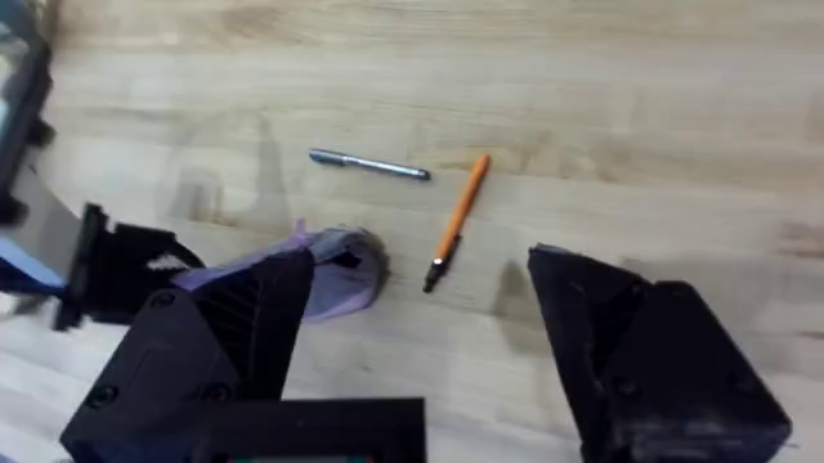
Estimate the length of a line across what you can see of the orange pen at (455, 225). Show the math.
Real span: about 14.6 cm
Opposite edges: (427, 292), (487, 154)
Apparent span = sqrt((487 - 427)^2 + (292 - 154)^2) = 150 px
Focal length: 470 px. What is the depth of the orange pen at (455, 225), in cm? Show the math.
Depth = focal length * real span / apparent span = 470 * 14.6 / 150 = 45.7 cm
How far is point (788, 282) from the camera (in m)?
0.361
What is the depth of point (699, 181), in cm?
39.2
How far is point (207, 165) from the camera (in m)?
0.587
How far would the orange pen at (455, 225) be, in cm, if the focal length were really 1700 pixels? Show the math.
Depth = focal length * real span / apparent span = 1700 * 14.6 / 150 = 165.5 cm
